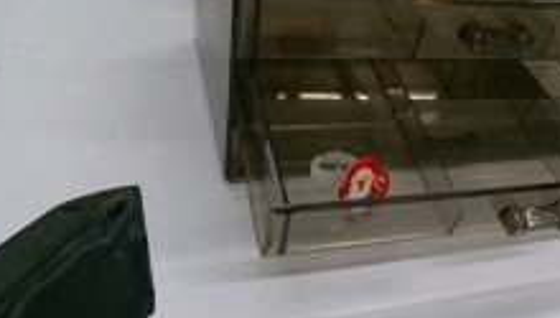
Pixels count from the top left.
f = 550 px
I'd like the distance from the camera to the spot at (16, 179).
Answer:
about 27.0 centimeters
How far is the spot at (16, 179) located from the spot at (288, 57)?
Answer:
about 13.4 centimeters
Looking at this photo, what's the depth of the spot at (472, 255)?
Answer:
about 25.9 centimeters
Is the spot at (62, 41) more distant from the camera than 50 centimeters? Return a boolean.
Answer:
false
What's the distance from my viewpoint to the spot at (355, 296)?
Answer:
about 23.6 centimeters
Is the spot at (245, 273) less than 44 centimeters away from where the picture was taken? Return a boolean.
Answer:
true
